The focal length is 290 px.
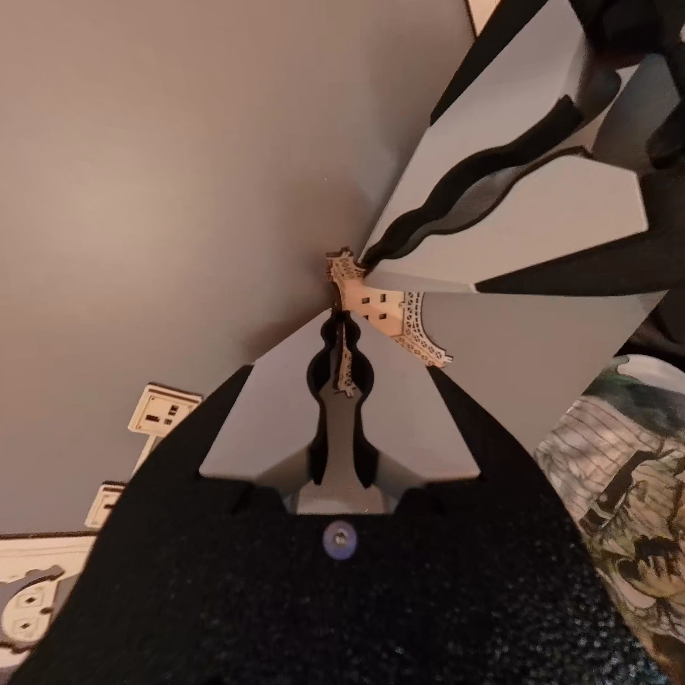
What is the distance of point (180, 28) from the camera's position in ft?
0.33

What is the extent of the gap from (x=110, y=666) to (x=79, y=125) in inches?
5.79

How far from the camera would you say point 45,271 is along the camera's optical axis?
11.0 cm

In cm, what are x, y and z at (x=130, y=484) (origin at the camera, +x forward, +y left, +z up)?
(6.2, 4.6, -3.1)

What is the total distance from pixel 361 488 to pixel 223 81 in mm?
241

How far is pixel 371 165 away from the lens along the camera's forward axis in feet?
0.46

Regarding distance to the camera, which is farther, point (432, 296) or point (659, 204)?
point (432, 296)

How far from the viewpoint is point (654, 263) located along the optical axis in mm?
63

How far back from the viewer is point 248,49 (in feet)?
0.36

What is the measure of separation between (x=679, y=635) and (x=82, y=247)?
46.7 centimetres

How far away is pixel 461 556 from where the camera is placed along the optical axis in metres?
0.05

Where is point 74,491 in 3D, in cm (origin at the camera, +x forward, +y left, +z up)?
(14.2, 13.2, -7.4)

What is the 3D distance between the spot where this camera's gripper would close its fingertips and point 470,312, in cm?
9.6

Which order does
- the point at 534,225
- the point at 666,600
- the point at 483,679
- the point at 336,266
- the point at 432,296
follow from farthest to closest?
the point at 666,600 > the point at 432,296 > the point at 336,266 > the point at 534,225 > the point at 483,679

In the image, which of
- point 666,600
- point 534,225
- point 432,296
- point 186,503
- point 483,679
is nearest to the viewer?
point 483,679

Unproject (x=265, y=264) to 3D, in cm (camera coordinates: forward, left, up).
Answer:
(13.8, 3.7, 3.7)

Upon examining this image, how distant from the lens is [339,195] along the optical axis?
139mm

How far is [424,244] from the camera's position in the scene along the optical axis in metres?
0.11

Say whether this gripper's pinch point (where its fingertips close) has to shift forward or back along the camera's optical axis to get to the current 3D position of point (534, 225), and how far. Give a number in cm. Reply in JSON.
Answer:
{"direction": "back", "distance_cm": 7.3}

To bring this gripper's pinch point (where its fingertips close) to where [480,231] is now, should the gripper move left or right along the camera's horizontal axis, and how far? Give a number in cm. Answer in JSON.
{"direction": "right", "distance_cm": 4.3}

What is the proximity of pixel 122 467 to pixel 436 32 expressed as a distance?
0.837 ft

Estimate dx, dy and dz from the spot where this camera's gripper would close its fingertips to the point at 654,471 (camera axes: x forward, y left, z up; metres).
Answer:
(0.112, -0.287, -0.133)

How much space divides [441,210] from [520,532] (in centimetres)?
10.5

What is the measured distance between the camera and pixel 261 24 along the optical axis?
10.8 cm

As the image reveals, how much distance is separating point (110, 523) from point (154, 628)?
25 mm

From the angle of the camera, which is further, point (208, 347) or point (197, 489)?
point (208, 347)

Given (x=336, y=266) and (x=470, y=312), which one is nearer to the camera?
(x=336, y=266)
